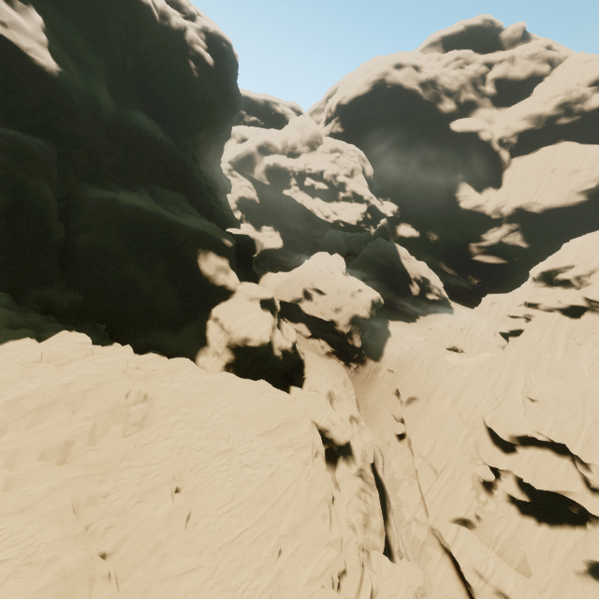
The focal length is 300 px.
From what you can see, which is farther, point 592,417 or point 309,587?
point 592,417

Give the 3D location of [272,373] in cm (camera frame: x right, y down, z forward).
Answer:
(-302, 842, 3391)

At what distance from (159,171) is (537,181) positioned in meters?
87.5

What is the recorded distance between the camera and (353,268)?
224ft

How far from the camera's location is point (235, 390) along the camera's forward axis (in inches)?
802

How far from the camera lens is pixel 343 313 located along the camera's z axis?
44.4 m

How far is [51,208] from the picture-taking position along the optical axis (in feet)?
71.3

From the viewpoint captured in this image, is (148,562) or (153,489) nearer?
(148,562)

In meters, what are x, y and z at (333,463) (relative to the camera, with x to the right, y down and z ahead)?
(2.81, 13.51, 24.64)

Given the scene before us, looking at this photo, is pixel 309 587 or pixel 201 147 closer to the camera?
pixel 309 587

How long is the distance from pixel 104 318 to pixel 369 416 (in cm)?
2999

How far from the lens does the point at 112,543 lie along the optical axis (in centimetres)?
1140

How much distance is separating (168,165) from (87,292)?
63.5 ft

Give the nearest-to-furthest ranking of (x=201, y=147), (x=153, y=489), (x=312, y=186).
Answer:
1. (x=153, y=489)
2. (x=201, y=147)
3. (x=312, y=186)

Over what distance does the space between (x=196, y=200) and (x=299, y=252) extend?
3177cm

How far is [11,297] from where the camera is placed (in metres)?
19.1

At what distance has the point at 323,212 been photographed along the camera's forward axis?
195 ft

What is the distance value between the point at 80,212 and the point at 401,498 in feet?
129

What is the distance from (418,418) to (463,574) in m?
12.7

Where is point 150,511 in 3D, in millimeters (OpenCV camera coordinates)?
(-6195, 8798, 12430)

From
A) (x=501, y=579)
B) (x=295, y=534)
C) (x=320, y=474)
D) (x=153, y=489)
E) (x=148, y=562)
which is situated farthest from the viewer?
(x=501, y=579)

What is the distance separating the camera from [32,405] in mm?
13789

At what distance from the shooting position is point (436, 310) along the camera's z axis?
207ft
